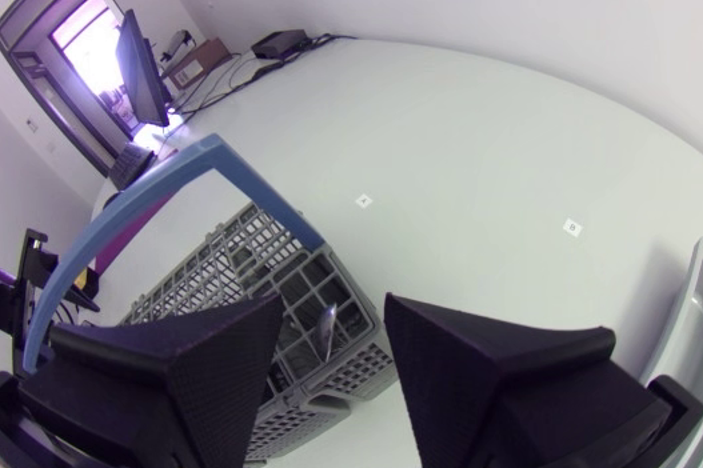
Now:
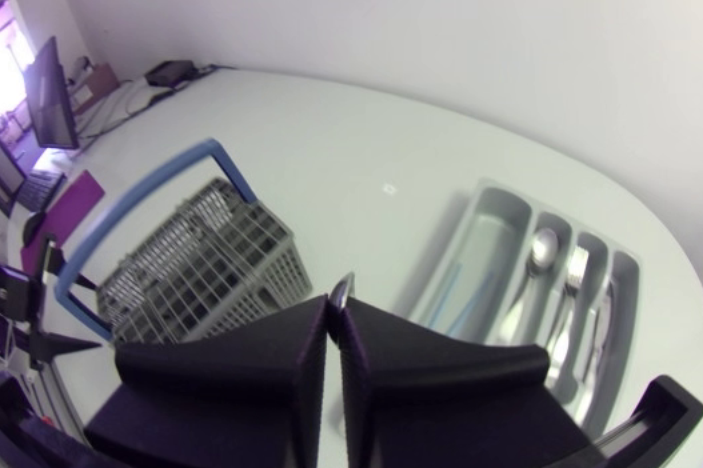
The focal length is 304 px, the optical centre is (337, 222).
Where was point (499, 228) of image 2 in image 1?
[699, 316]
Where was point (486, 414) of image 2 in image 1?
on the gripper
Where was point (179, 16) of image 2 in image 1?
out of view
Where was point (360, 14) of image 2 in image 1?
out of view
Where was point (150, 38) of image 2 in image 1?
[256, 9]
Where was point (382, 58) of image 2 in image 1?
[544, 26]
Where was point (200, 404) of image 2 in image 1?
on the gripper
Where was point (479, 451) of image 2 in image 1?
on the gripper
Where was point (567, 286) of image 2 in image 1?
out of view
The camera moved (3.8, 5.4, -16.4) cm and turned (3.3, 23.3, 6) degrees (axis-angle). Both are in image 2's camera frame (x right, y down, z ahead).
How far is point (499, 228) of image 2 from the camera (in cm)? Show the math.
In image 1: (699, 316)
Lens distortion: too large to triangulate
Depth by eye ~ 38.9 cm
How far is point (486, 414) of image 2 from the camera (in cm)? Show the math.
In image 1: it moves with the camera, so can't triangulate
Depth by eye ~ 3.8 cm
